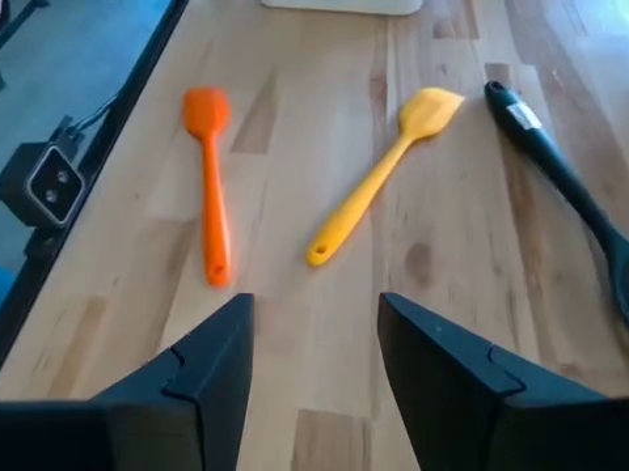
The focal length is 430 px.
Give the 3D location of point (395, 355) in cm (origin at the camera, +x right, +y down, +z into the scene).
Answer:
(1.8, 2.6, 9.5)

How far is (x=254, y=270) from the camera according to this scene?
280 millimetres

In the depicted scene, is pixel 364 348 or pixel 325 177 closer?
pixel 364 348

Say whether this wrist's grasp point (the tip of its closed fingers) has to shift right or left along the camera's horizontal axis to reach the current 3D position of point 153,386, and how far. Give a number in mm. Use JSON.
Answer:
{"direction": "left", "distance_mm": 24}

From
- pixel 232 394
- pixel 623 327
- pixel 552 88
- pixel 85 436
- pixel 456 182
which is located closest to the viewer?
pixel 85 436

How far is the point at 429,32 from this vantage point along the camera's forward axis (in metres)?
0.43

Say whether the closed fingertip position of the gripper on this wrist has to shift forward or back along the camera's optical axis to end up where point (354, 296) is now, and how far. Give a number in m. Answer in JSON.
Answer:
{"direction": "forward", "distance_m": 0.160}

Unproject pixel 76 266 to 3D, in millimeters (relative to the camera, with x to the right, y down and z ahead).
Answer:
(-167, 21, 282)

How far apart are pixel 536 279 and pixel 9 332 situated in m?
0.34

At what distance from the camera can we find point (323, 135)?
0.35m

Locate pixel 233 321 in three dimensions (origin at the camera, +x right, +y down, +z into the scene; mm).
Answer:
(-16, 17, 83)

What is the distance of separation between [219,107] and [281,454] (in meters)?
0.28

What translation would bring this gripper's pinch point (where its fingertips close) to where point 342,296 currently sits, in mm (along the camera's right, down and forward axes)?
(15, 20, 160)

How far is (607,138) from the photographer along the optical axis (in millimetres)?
346

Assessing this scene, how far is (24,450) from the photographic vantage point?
0.106 feet

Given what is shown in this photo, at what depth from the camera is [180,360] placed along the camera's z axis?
66 mm

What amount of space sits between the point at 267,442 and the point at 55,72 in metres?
2.10

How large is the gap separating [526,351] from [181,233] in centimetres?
23.1

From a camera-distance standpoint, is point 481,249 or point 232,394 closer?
point 232,394

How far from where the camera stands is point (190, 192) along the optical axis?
318 millimetres

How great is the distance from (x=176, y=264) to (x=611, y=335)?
0.883 ft

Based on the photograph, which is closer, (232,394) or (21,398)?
(232,394)

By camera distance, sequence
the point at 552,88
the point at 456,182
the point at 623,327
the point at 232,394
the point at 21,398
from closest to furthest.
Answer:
the point at 232,394 → the point at 21,398 → the point at 623,327 → the point at 456,182 → the point at 552,88

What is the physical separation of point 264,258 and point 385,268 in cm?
8.1

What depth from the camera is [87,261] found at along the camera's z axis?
28.4cm

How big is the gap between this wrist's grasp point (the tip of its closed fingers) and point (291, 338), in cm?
15.1

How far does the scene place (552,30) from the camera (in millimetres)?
430
